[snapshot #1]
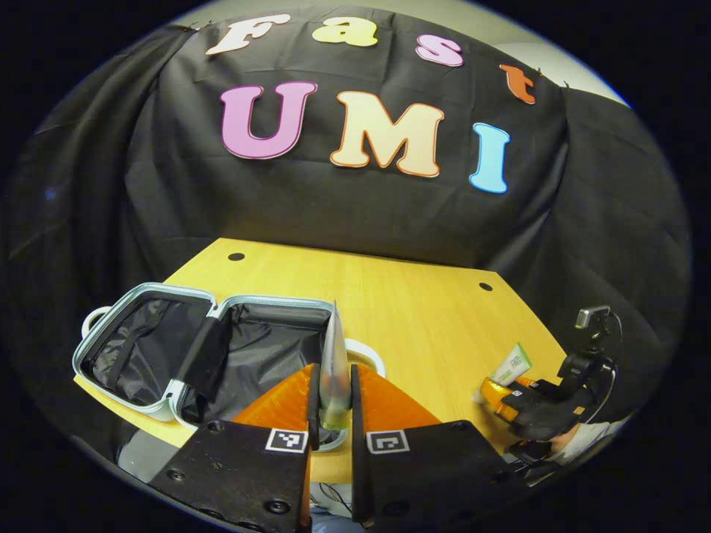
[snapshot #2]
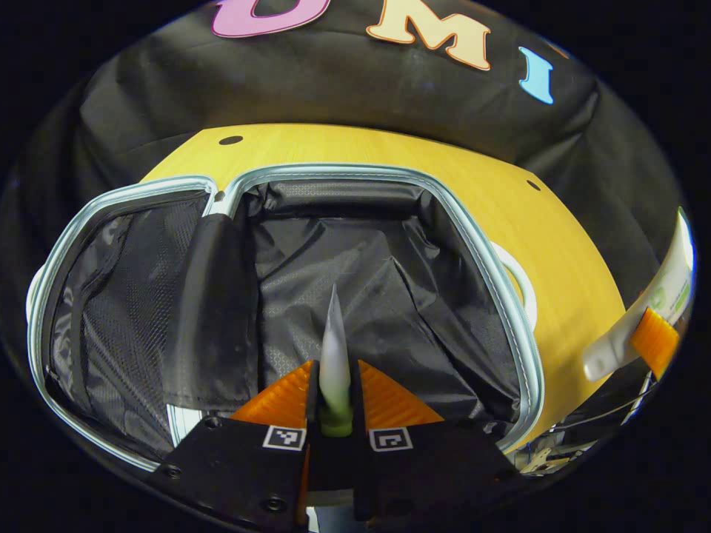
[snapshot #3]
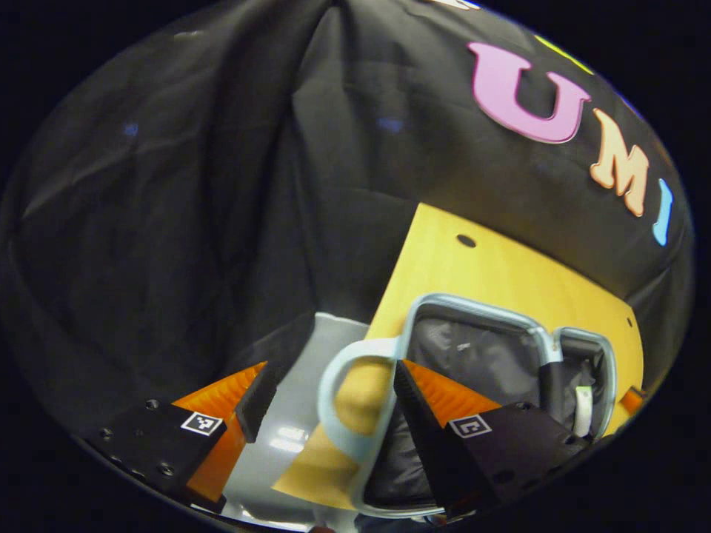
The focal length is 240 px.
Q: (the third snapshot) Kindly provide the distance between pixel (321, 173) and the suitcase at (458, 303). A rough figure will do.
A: approx 20 in
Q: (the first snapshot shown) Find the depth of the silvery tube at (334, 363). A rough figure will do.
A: I'd say 4 in.
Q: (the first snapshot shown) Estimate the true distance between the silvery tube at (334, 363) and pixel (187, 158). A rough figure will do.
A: Around 33 in, point to point.
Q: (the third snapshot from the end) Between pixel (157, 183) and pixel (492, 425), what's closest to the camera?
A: Pixel (492, 425) sits closer.
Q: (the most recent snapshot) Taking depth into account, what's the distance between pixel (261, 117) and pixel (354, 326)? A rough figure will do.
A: My estimate is 37 in.
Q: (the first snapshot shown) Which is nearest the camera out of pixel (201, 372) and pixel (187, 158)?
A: Pixel (201, 372), by the look of it.
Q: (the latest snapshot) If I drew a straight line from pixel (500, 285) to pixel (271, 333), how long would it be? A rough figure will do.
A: The distance is about 28 in.
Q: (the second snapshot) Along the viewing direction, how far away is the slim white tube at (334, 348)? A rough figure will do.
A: Maybe 5 in.
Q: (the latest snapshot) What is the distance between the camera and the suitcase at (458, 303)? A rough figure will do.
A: Roughly 11 in from the viewpoint.
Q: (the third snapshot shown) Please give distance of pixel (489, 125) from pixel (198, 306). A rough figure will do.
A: 31 in
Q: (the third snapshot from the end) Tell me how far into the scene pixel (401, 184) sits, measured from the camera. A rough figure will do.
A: The camera is 26 in from pixel (401, 184).
